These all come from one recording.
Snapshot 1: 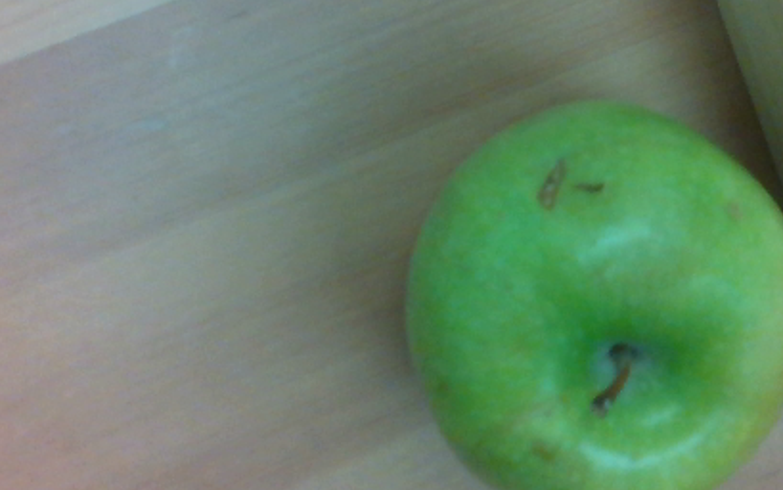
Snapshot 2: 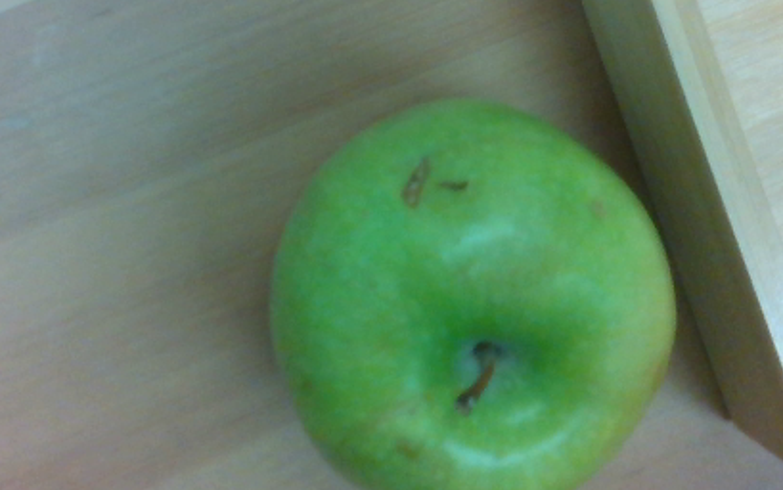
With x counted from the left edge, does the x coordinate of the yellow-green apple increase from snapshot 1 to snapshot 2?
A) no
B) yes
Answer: A)
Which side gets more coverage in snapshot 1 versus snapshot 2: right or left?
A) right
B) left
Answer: B)
